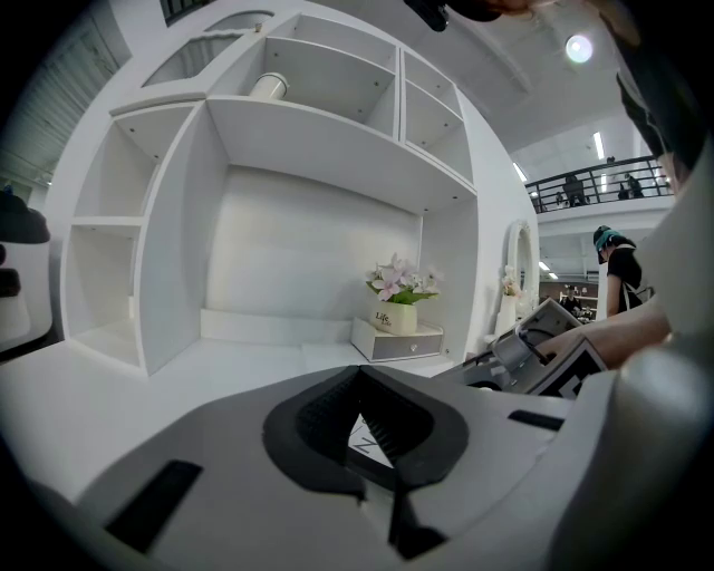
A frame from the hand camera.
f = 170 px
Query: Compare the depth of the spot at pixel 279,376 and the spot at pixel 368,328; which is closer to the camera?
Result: spot at pixel 279,376
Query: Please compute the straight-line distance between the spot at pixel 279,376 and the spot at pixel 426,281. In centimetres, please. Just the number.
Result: 40.0
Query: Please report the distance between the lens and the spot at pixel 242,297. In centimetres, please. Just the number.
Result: 41.6
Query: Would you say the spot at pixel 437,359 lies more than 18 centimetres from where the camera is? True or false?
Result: True.
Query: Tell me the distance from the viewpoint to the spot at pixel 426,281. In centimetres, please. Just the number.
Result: 41.6
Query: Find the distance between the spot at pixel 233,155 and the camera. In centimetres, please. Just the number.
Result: 32.3
